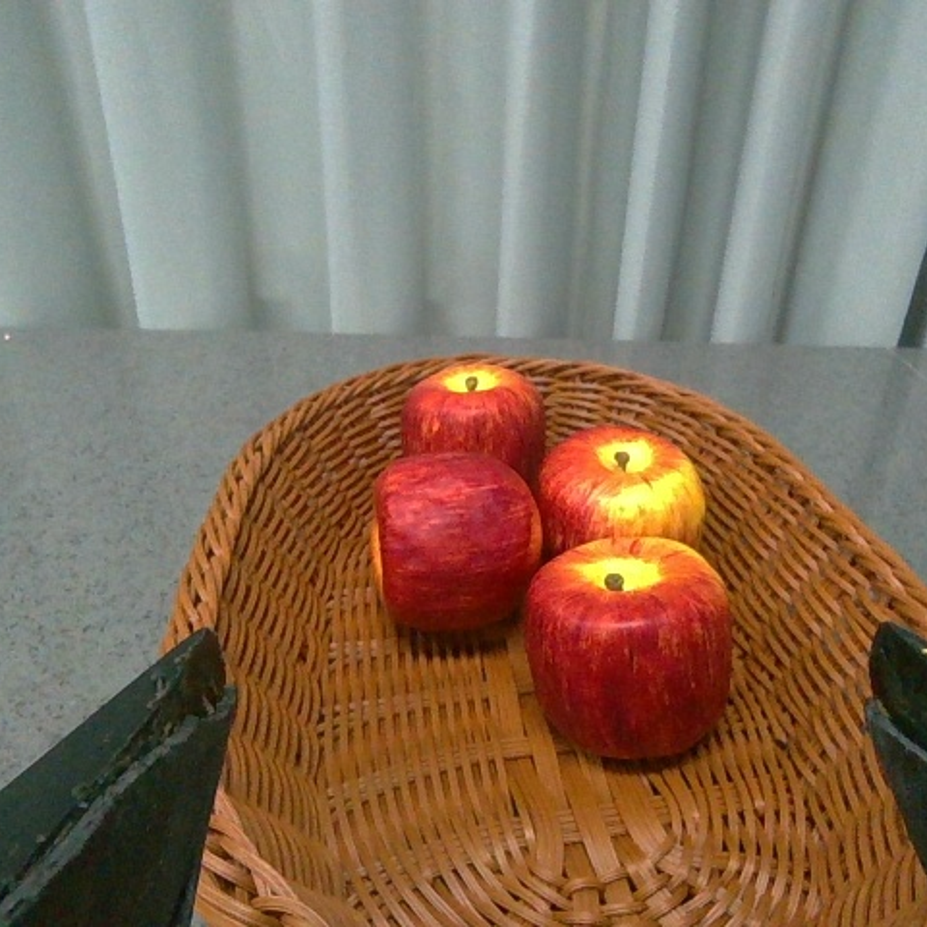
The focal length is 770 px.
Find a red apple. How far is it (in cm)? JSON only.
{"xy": [474, 406], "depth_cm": 34.0}
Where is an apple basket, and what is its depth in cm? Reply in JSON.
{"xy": [400, 786], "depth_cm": 24.6}
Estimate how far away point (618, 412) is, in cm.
40.0
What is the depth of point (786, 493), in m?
0.315
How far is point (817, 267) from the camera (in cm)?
64.8
